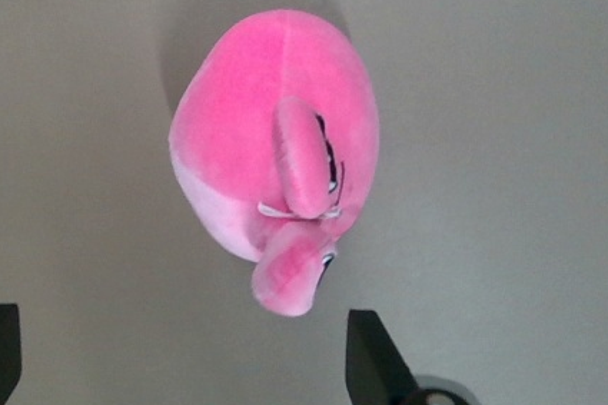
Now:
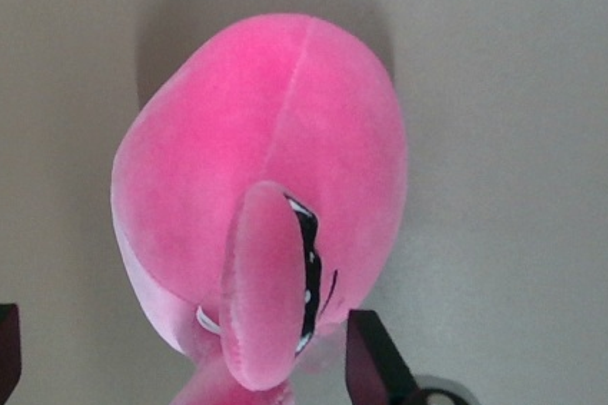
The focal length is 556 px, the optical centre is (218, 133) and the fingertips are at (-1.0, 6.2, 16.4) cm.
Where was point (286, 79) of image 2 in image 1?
[281, 47]
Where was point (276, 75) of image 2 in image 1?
[274, 46]
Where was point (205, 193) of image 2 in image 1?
[246, 128]
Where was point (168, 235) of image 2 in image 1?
[227, 160]
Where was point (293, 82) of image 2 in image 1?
[287, 48]
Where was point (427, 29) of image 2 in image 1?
[366, 6]
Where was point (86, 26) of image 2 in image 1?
[115, 54]
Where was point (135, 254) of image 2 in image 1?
[204, 183]
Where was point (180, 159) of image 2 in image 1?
[224, 111]
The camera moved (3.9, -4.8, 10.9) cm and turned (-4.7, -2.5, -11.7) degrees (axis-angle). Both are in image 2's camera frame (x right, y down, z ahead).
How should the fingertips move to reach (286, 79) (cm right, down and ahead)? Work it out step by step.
In image 1: (281, 47)
Lens distortion: small
With the camera's turn undone = (281, 47) rotated by (4.7, 2.5, 11.7) degrees = (328, 17)
Disparity in y = 17 − 79 = -62 px
Pixels from centre = 17 − 133 = -116 px
Depth = (focal length × move down − pixels from centre × move ahead) / disparity = (556 × (-4.8) − (-116) × 10.9) / (-62) = (-2668.8 − (-1264.4)) / (-62) = -1404.4 / (-62) = 22.7 cm
Right of the camera = (x − centre x) × depth / focal length = (286 − 218) × 22.7 / 556 = 2.8 cm
Down from the camera = (y − centre y) × depth / focal length = (79 − 133) × 22.7 / 556 = -2.2 cm
Offset = (right, down, depth) − fingertips = (2.8, -2.2, 22.7) − (-1.0, 6.2, 16.4) = (3.8, -8.4, 6.3) cm
Between the fingers? no
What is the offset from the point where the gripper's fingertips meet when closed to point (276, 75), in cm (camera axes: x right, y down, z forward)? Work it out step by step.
In image 1: (274, 46)
Lens distortion: small
With the camera's turn undone = (274, 46) rotated by (4.7, 2.5, 11.7) degrees = (321, 14)
Disparity in y = 14 − 75 = -61 px
Pixels from centre = 14 − 133 = -119 px
Depth = (focal length × move down − pixels from centre × move ahead) / disparity = (556 × (-4.8) − (-119) × 10.9) / (-61) = (-2668.8 − (-1297.1)) / (-61) = -1371.7 / (-61) = 22.5 cm
Right of the camera = (x − centre x) × depth / focal length = (276 − 218) × 22.5 / 556 = 2.3 cm
Down from the camera = (y − centre y) × depth / focal length = (75 − 133) × 22.5 / 556 = -2.3 cm
Offset = (right, down, depth) − fingertips = (2.3, -2.3, 22.5) − (-1.0, 6.2, 16.4) = (3.3, -8.5, 6.1) cm
Between the fingers? no
